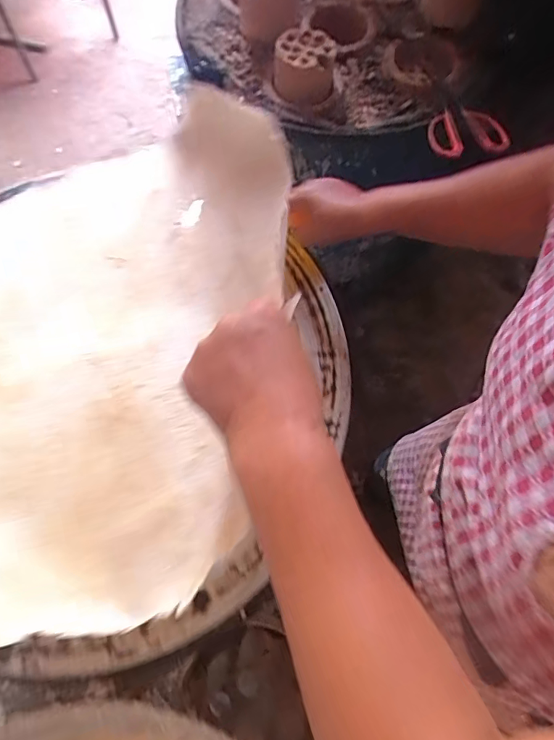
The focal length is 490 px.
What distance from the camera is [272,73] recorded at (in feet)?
2.650

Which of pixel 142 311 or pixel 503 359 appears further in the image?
pixel 142 311

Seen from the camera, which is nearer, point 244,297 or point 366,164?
point 244,297

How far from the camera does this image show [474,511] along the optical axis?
31.2 cm

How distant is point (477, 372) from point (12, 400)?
4.113 feet

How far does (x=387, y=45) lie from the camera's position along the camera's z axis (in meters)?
0.873

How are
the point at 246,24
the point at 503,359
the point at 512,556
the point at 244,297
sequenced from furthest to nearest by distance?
the point at 246,24 > the point at 244,297 > the point at 503,359 > the point at 512,556

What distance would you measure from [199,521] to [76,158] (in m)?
1.721

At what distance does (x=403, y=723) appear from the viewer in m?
0.196

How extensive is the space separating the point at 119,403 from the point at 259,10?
30.02 inches

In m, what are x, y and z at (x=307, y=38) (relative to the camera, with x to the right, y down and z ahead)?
(0.048, -0.525, 0.777)

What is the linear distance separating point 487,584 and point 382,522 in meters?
0.777

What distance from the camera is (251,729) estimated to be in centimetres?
84.2

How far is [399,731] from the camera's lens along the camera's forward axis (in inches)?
7.64

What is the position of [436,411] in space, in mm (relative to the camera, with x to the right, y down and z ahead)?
(464, 121, 1427)

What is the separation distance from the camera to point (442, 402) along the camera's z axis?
1424mm

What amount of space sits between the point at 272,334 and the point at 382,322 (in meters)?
1.150

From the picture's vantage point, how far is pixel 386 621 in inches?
8.58

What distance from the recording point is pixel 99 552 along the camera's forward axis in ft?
1.345

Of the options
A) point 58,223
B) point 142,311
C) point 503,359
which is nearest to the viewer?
point 503,359

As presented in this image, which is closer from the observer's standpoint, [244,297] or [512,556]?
[512,556]

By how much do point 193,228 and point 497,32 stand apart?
2.074ft

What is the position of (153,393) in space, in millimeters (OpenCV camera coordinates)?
(-113, 22, 448)
